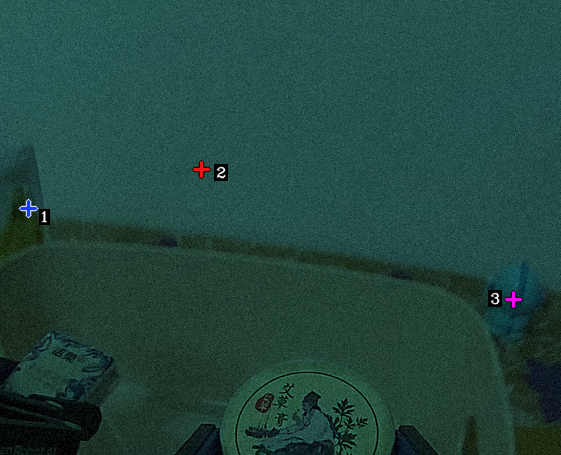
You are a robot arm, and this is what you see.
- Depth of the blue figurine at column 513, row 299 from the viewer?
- Looks like 39.9 cm.
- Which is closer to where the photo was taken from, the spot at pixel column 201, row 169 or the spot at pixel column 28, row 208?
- the spot at pixel column 28, row 208
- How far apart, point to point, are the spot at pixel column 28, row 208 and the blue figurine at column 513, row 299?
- I'd say 42.1 cm.
